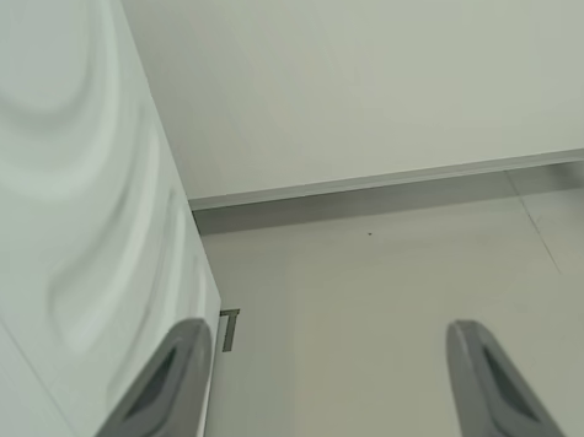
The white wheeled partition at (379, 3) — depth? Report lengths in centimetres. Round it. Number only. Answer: 78
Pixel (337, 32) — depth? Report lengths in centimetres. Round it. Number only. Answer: 80
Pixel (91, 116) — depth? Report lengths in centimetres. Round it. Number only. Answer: 49
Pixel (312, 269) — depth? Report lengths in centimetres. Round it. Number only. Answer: 89
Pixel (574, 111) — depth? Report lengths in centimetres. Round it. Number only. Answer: 85
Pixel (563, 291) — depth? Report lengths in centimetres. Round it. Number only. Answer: 74
